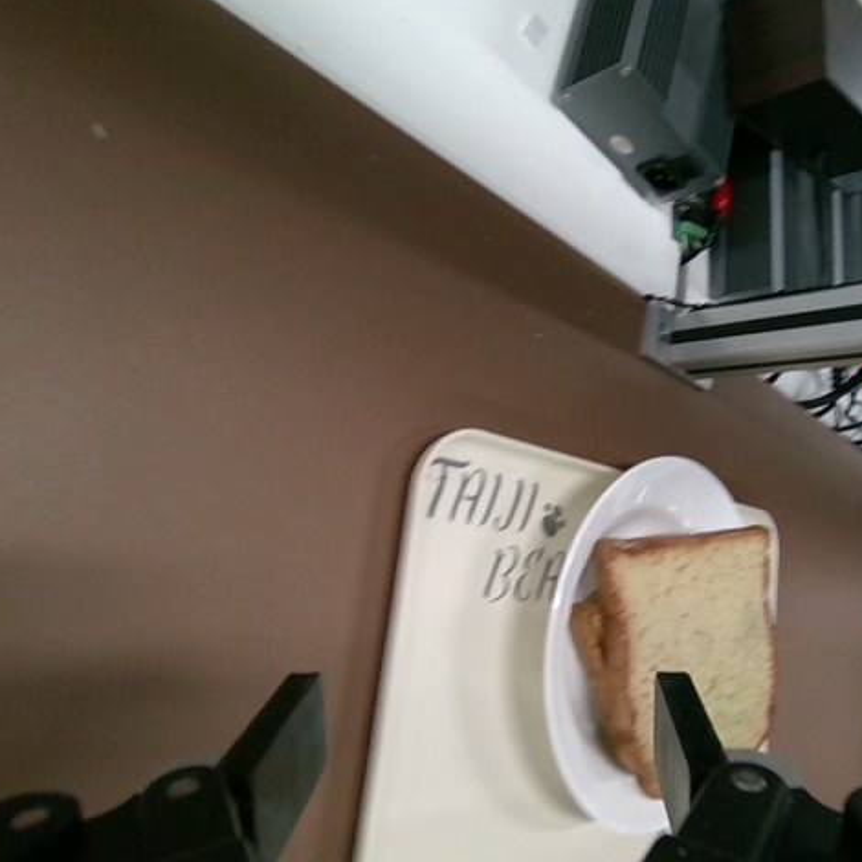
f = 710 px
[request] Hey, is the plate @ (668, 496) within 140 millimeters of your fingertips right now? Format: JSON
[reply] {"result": false}
